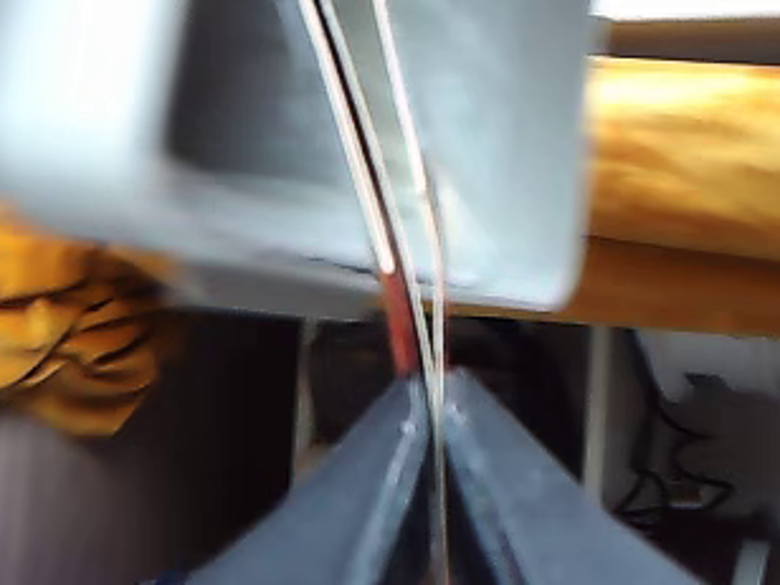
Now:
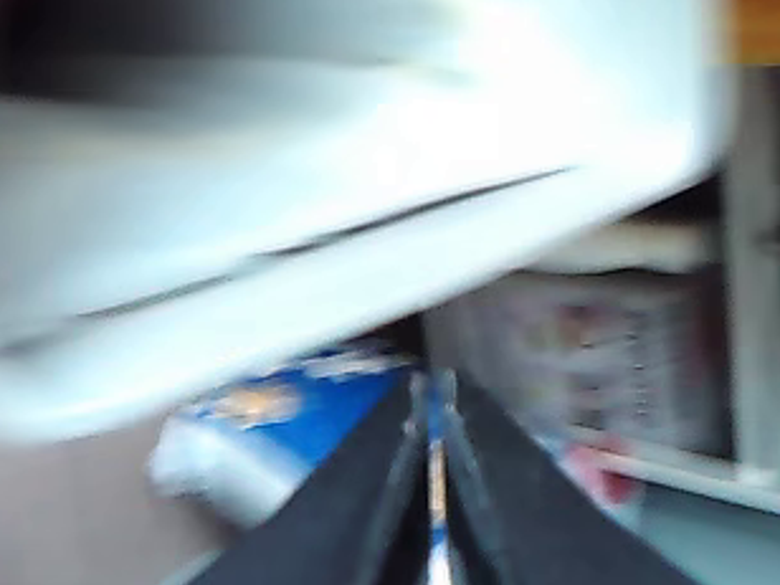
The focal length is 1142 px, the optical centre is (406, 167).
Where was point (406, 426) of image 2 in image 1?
on the gripper
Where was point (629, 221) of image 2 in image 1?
hidden
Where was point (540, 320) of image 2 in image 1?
out of view
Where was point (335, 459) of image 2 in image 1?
on the gripper
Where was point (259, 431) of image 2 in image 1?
out of view
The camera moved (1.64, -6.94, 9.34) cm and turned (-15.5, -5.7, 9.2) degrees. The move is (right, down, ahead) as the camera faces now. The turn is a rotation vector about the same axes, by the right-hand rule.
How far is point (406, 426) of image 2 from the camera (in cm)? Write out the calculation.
Match in image 1: it moves with the camera, so can't triangulate
Depth ≈ 11.4 cm
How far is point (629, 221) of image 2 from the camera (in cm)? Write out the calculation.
Match in image 1: hidden, so can't triangulate
Depth ≈ 104.5 cm
